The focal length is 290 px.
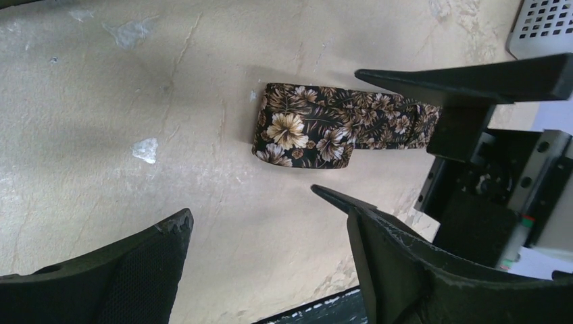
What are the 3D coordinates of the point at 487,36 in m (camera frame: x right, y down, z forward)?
(0.275, -0.179, 0.402)

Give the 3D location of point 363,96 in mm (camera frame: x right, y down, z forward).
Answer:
(71, -66, 281)

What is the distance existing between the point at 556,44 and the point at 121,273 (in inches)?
21.21

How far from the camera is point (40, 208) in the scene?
16.4 centimetres

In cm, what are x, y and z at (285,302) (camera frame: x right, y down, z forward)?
(-0.6, 15.0, 31.7)

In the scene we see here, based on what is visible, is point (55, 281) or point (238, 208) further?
point (238, 208)

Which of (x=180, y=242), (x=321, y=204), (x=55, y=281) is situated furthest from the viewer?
(x=321, y=204)

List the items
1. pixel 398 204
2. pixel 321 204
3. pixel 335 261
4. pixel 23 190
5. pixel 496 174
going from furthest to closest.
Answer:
pixel 398 204 → pixel 335 261 → pixel 321 204 → pixel 496 174 → pixel 23 190

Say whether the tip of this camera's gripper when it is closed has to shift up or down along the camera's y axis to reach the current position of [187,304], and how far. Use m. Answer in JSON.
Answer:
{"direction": "down", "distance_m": 0.092}

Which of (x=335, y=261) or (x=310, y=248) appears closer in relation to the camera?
(x=310, y=248)

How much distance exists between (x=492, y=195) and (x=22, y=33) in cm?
27.1

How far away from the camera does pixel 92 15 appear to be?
0.15 m

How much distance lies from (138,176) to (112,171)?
0.01m

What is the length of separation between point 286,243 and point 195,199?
112mm

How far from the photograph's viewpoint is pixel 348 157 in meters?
0.24

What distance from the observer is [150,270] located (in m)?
0.10

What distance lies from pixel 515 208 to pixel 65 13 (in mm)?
255

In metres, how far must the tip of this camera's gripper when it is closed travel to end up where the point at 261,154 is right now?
0.07

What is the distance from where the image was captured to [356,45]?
266mm

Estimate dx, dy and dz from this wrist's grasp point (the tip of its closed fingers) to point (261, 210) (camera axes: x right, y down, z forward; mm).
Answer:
(-19, 16, 110)

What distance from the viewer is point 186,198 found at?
21.4 centimetres

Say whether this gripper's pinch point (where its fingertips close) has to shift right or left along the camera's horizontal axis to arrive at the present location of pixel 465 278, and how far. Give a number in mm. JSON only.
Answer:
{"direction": "right", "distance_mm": 46}

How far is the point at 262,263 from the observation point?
0.915ft

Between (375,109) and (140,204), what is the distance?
9.15 inches

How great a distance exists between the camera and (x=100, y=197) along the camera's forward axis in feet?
0.59

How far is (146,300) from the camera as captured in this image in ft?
0.33

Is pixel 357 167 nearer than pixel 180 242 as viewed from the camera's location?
No
